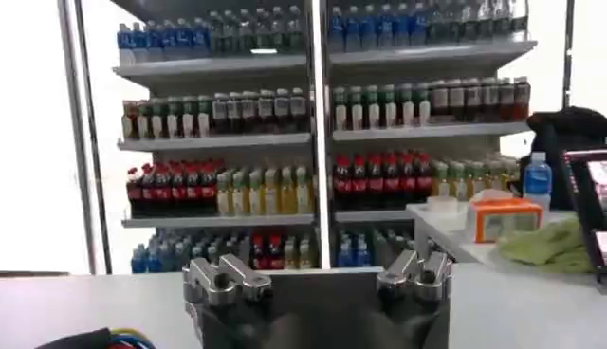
> Pixel <301, 32> is it farther from camera than pixel <161, 244>? Answer in JSON.
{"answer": false}
> Is pixel <433, 170> at less than 0.61 m from the camera? Answer in JSON.
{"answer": false}
> What is the distance between pixel <296, 202> and pixel <530, 57>, measured point to point? I need it in meters. Answer in JSON.
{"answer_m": 1.53}
> Checking: how far is pixel <296, 202> from my camera right now? I need it in meters. Answer in JSON.
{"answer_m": 1.42}
> Need to know how much deeper pixel <530, 57> is than pixel <184, 41>. I need it in meters. Answer in JSON.
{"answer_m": 0.29}
